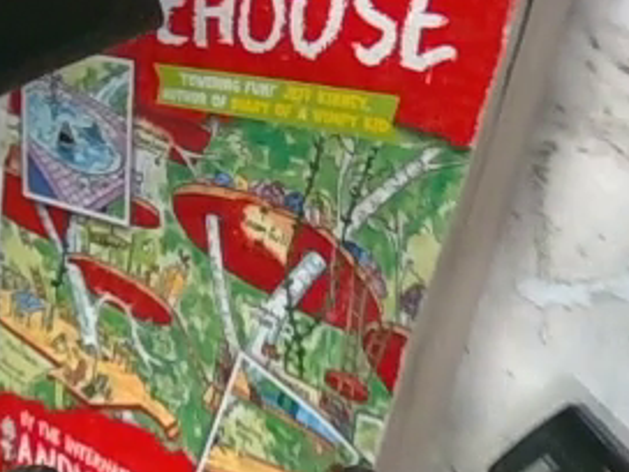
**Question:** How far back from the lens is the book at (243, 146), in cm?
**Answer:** Around 21.2 centimetres.

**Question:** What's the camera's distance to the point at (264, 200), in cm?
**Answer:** Around 21.0 centimetres.

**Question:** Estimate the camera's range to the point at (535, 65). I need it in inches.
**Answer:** Close to 7.3 inches.

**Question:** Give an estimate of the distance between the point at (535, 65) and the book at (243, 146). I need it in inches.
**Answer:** Straight line: 2.4 inches.

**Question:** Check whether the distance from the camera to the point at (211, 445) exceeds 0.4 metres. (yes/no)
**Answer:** no

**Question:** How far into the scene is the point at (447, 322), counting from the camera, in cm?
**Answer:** 20.0 centimetres.

